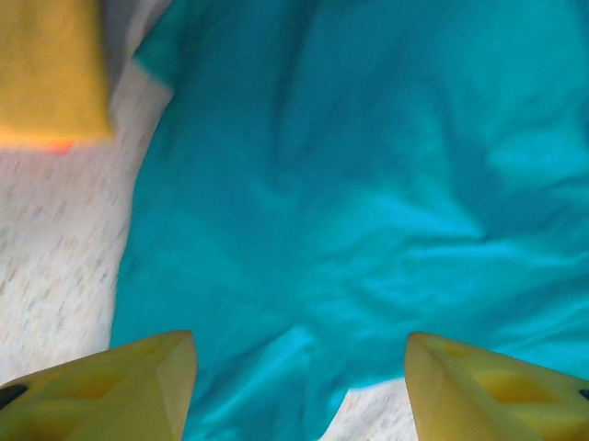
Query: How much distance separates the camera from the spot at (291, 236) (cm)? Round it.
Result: 22 centimeters.
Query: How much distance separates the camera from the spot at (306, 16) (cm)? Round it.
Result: 19 centimeters.
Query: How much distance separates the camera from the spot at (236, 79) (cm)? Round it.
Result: 20 centimeters.
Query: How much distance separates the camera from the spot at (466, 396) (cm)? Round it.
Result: 6 centimeters.
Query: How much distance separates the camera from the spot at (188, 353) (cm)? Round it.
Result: 9 centimeters.
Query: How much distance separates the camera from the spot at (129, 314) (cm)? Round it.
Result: 21 centimeters.
